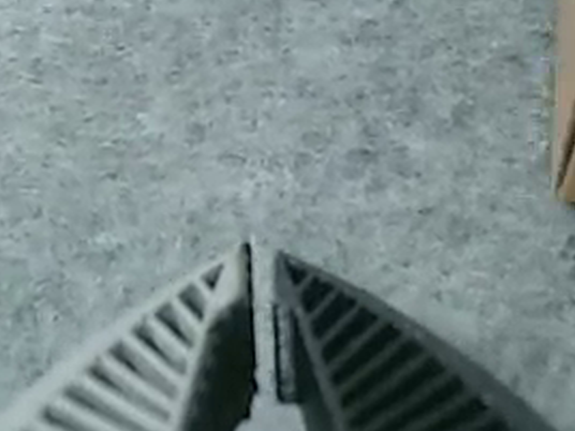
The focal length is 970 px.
Can you tell me which is farther away, the point at x=344, y=346 or the point at x=344, y=129?
(A) the point at x=344, y=129
(B) the point at x=344, y=346
Answer: A
Tell me the distance from the viewpoint to the point at x=119, y=168.
(A) 23 centimetres
(B) 56 centimetres
(C) 15 centimetres
(D) 36 centimetres
Answer: A
Depth estimate for the point at x=563, y=123, please.
(A) 4 centimetres
(B) 22 centimetres
(C) 7 centimetres
(D) 12 centimetres
Answer: B
